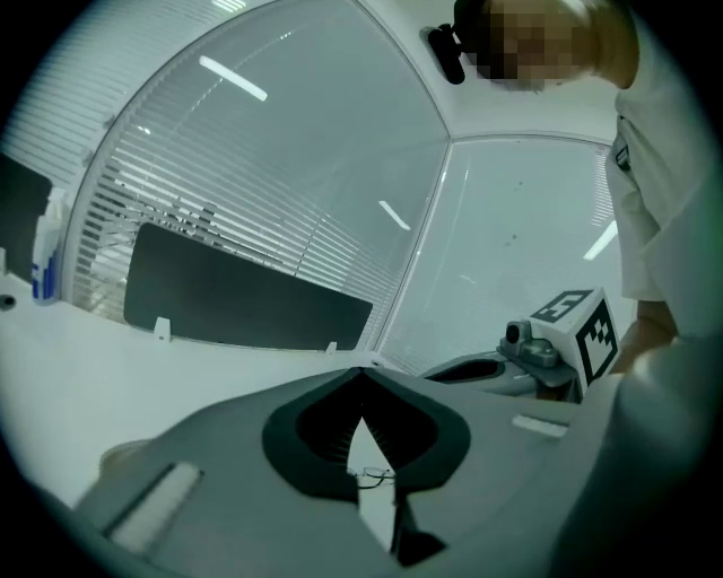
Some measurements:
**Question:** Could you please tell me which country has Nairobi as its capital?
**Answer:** Kenya

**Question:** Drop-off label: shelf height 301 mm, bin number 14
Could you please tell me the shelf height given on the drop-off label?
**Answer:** The shelf height is 301 mm.

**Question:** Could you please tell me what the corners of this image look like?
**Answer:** Dark, with rounded fisheye edges

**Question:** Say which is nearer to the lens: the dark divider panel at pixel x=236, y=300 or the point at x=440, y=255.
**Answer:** The dark divider panel at pixel x=236, y=300.

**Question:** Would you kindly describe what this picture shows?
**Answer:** A fisheye view over a grey gripper shows a white surface, dark panels, glass walls with blinds, and a person with a blurred face beside a second gripper bearing a cube with black-and-white markers.

